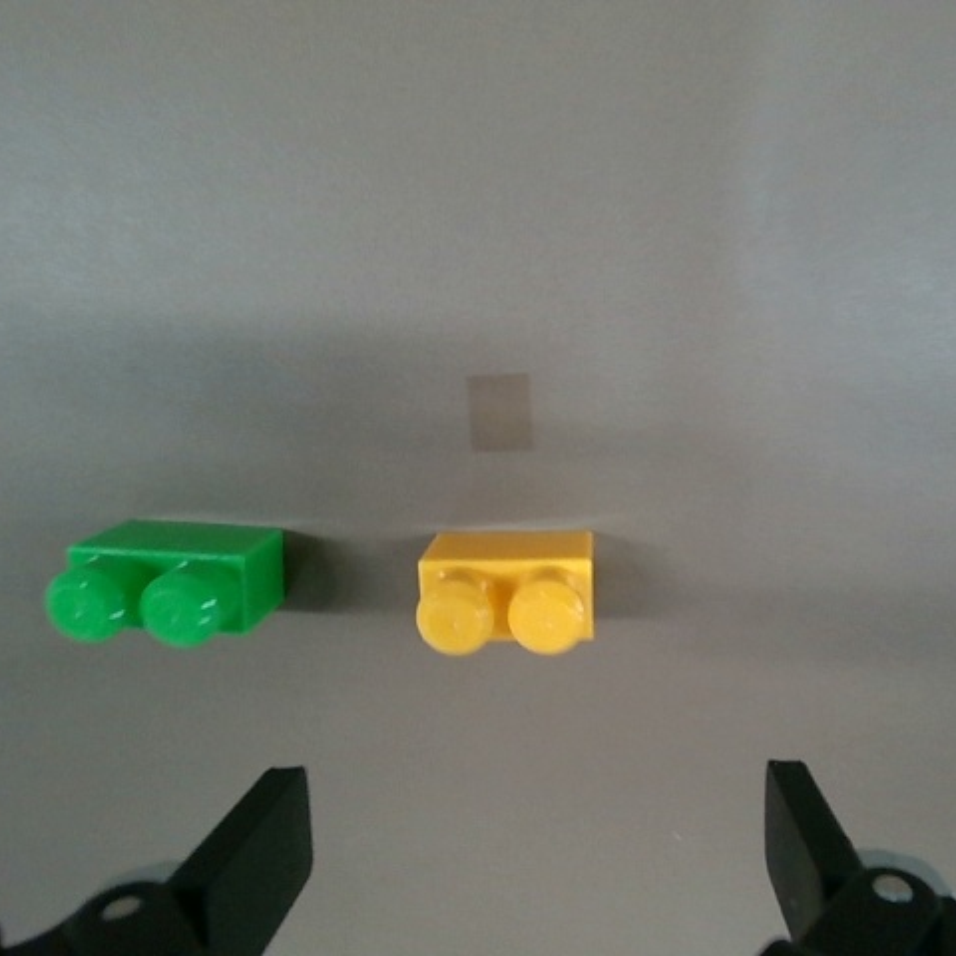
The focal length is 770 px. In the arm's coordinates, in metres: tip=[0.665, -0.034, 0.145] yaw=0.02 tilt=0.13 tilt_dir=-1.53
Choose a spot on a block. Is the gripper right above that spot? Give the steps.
Block: at (492, 586)
Spot straight below the gripper: (558, 604)
Offset right in the image ≈ -0.024 m
Offset up in the image ≈ 0.000 m
Image right, in the arm's axes = (cos(yaw), sin(yaw)) = (cos(0.02), sin(0.02)) = (1.000, 0.020)
Image up, in the arm's axes = (-sin(yaw), cos(yaw)) = (-0.020, 1.000)
Move = offset right × image right + offset up × image up = -0.024 × (1.000, 0.020) + 0.000 × (-0.020, 1.000) = (-0.024, 0.000) m
New position = tip + move = (0.665, -0.034) + (-0.024, 0.000) = (0.641, -0.034) m
Length of the move = √((-0.024)² + 0.000²) = 0.024 m
Lined up (within 0.02 m)? 0.024 ≥ 0.02, so no
